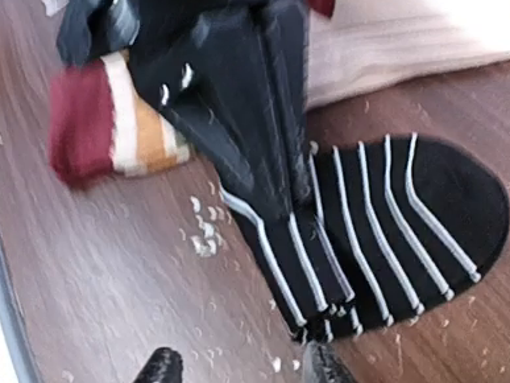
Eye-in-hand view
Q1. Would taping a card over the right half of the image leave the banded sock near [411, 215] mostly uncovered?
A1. no

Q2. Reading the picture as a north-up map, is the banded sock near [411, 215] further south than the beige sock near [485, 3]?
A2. yes

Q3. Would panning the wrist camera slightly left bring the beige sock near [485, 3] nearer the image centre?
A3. no

